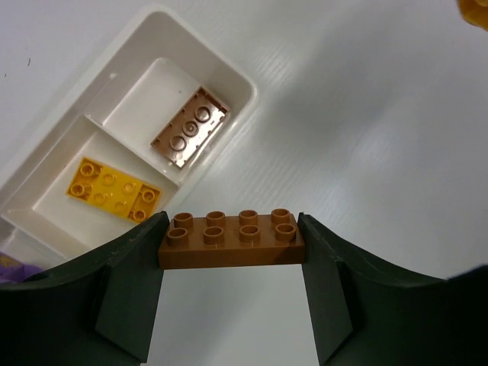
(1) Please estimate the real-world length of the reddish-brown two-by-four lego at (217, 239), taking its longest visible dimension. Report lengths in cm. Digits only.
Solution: 6.2
